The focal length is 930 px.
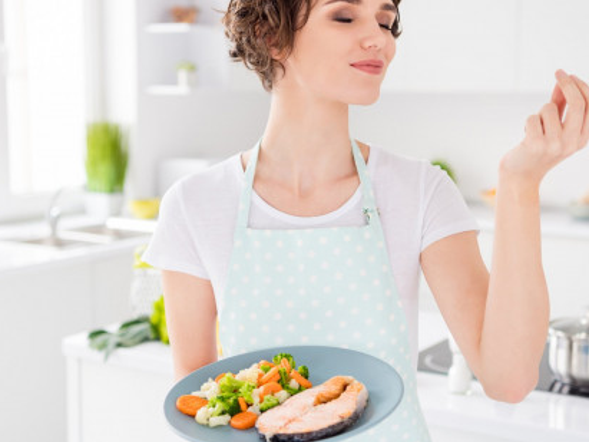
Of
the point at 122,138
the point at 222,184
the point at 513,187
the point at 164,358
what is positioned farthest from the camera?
the point at 122,138

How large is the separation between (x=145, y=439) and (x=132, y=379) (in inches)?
6.2

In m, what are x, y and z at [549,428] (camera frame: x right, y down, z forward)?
(0.49, 0.39, 1.76)

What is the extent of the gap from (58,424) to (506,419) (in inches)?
89.3

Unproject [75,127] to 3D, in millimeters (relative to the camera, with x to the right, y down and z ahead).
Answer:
(-1114, -477, 4741)

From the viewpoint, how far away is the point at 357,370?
116 cm

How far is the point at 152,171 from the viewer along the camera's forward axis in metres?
4.85

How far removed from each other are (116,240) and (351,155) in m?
3.07

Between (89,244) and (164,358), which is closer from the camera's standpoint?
(164,358)

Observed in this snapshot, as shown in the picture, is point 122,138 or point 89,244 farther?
point 122,138

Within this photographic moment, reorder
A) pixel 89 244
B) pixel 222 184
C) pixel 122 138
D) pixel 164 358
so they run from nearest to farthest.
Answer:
pixel 222 184, pixel 164 358, pixel 89 244, pixel 122 138

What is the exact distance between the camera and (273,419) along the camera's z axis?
108cm

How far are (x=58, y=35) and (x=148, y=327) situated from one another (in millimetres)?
2571

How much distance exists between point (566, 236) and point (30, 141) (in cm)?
258

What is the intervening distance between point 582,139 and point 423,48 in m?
3.94

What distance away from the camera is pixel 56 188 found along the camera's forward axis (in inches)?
183

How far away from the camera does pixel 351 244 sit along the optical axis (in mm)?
1213

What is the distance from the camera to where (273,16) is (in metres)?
1.18

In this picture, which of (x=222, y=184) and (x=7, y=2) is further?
(x=7, y=2)

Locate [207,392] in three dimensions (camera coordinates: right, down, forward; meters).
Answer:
(-0.11, 0.21, 1.13)

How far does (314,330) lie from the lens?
123cm

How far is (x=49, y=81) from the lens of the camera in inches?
180

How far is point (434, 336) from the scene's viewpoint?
8.15 feet
